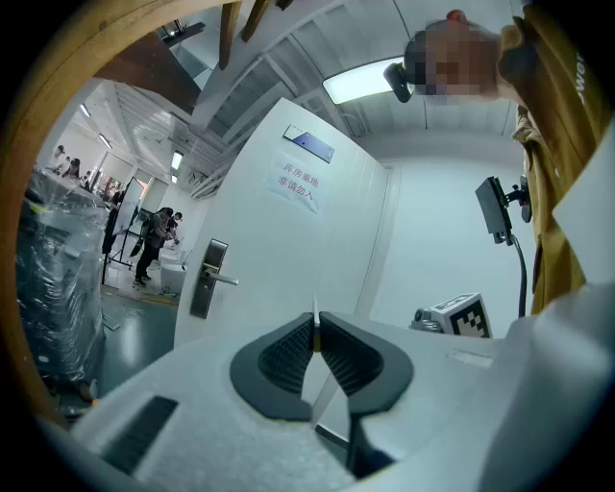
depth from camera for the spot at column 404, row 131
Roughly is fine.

Approximately 878 mm.

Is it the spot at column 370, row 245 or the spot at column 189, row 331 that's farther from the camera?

The spot at column 370, row 245.

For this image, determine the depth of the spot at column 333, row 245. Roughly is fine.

Approximately 708 mm.

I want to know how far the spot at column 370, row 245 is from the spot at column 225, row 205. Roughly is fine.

Approximately 761 mm.

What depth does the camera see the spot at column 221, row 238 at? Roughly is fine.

Approximately 515 mm.

